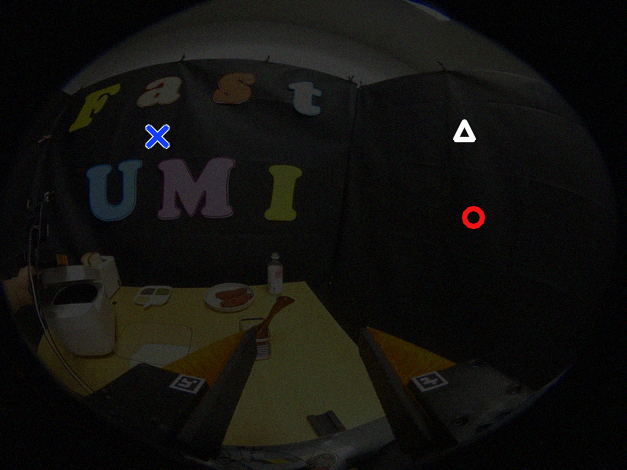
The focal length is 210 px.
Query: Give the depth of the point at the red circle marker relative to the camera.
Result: About 607 mm.
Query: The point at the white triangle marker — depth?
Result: About 568 mm.
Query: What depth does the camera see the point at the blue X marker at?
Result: About 648 mm.
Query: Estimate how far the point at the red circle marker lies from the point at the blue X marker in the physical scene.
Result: About 1361 mm.
